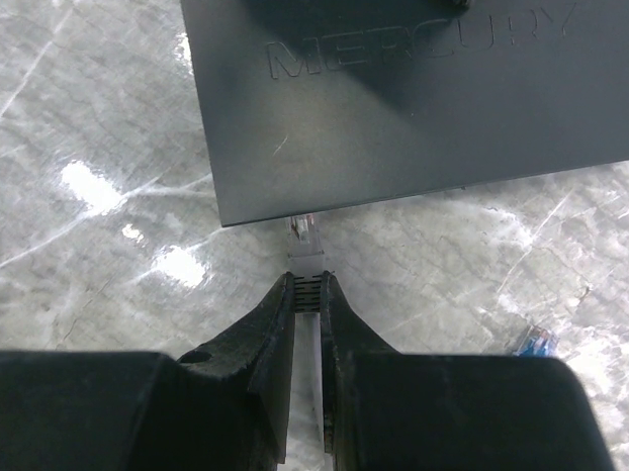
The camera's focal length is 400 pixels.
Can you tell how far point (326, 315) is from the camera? Approx. 10.1 cm.
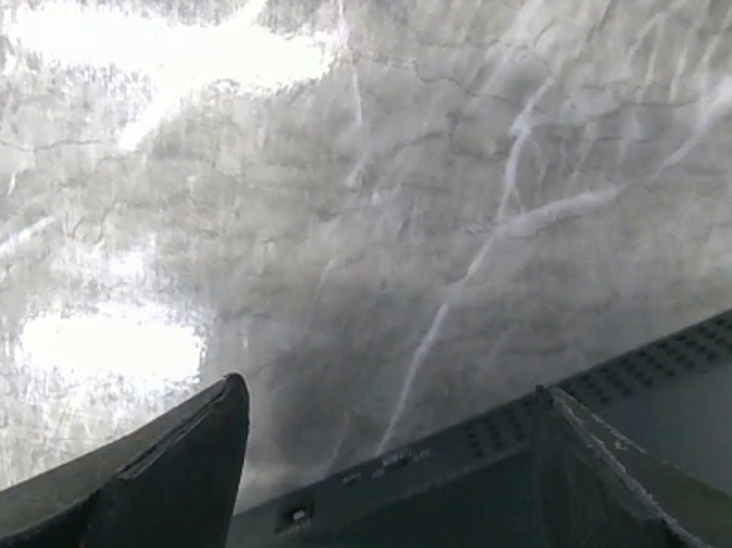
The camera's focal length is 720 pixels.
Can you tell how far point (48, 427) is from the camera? Approx. 17.1 cm.
